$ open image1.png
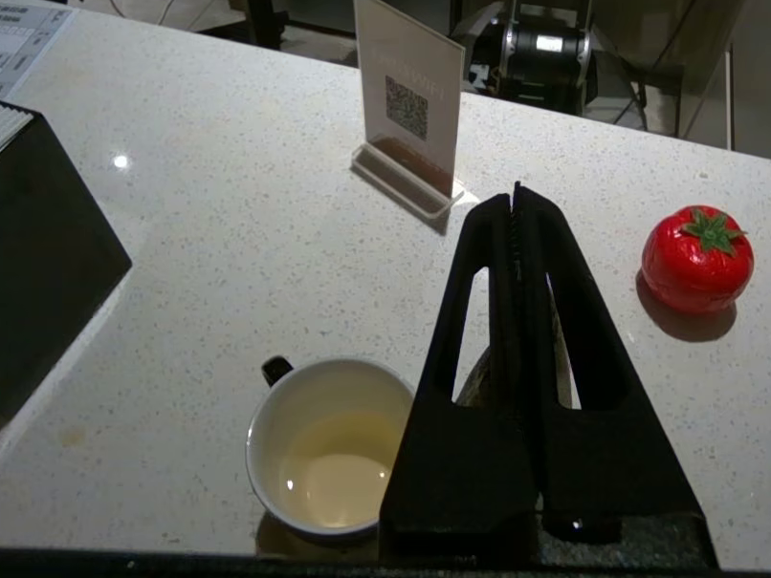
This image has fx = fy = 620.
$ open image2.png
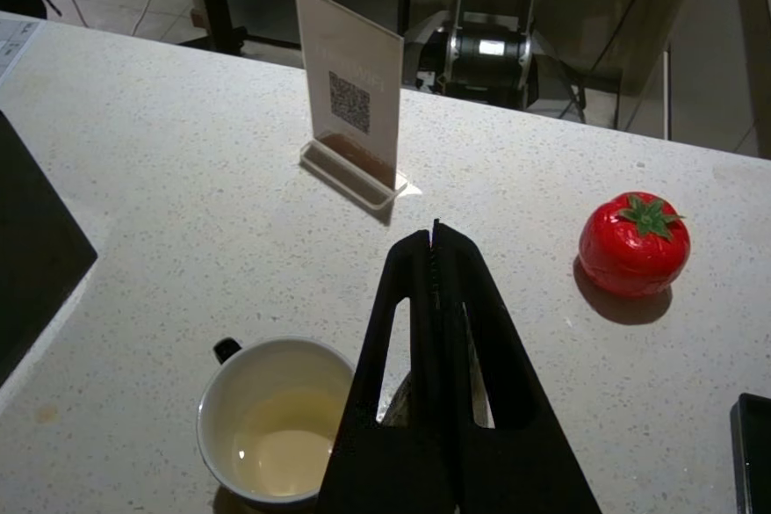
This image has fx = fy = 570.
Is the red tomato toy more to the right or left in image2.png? right
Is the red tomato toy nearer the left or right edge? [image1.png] right
